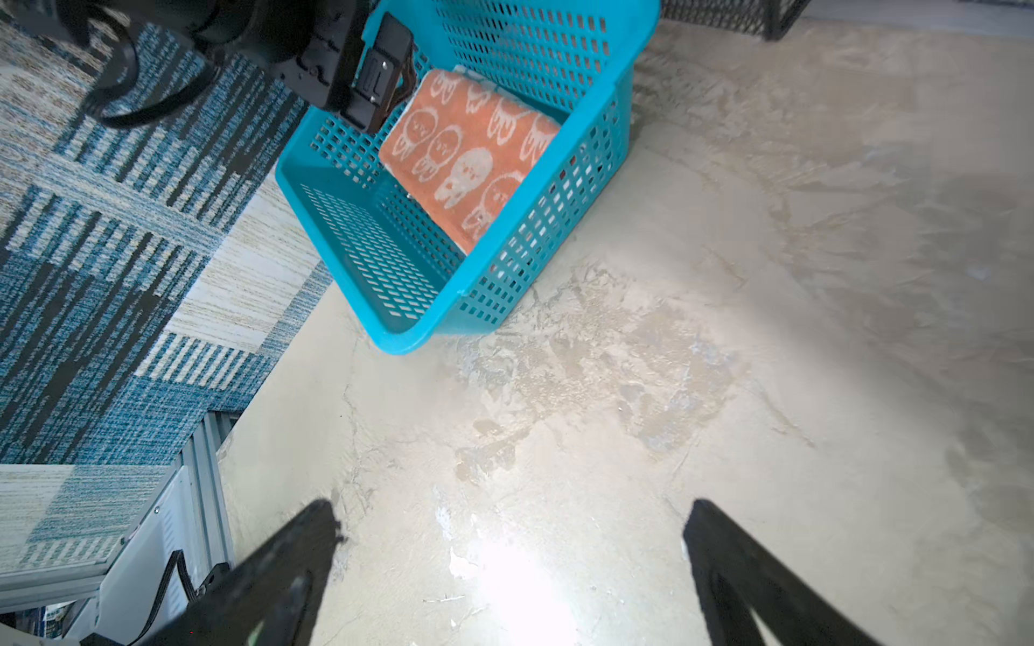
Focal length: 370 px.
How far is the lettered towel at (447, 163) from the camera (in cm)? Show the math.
True size ≈ 12.7 cm
Edge pixels: (419, 203), (499, 93)
Size in pixels = sqrt((499 - 419)^2 + (203 - 93)^2) = 136 px
Depth = focal length * true size / size in pixels = 370 * 12.7 / 136 = 34.6 cm
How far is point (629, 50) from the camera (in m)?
0.21
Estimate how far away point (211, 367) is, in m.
0.52
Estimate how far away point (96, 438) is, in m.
0.47
